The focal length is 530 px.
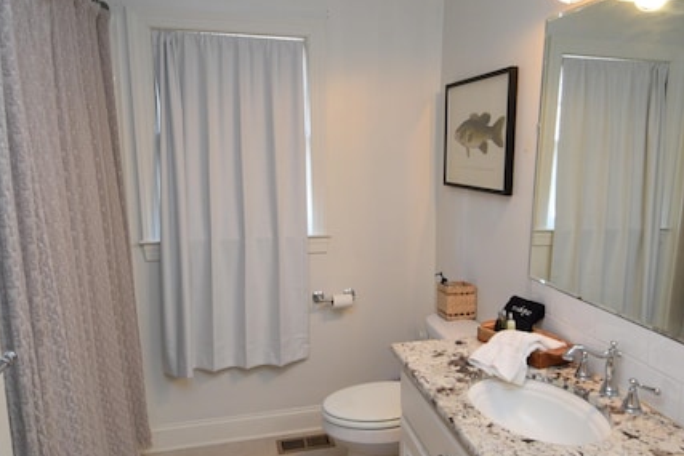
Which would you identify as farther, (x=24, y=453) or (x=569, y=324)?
(x=569, y=324)

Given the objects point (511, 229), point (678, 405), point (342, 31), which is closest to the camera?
point (678, 405)

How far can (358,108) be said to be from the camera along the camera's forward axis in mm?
2811

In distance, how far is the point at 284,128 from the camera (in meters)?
2.70

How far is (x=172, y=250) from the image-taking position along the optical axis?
2.67 metres

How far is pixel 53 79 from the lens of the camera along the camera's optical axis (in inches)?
67.9

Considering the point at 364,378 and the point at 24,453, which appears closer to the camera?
the point at 24,453

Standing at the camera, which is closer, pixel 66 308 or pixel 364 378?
pixel 66 308

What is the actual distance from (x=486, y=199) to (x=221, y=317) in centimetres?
146

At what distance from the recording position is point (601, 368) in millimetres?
1579

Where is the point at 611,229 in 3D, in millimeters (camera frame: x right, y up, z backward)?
(842, -5, -1594)

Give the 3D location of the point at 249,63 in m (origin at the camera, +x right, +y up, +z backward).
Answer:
(-0.45, 0.80, -2.64)

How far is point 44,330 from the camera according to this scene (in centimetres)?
146

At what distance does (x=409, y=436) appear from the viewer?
1808 millimetres

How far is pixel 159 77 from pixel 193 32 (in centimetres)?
27

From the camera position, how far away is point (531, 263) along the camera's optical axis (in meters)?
1.99

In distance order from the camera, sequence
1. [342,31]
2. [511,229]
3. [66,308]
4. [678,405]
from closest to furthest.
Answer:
[678,405]
[66,308]
[511,229]
[342,31]

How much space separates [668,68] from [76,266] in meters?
1.85

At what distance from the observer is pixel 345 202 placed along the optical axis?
113 inches

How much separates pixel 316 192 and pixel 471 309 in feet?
3.31

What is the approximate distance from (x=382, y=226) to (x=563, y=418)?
1.61 m

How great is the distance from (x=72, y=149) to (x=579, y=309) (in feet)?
5.81

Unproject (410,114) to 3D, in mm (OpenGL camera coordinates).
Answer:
(379, 616, -2870)
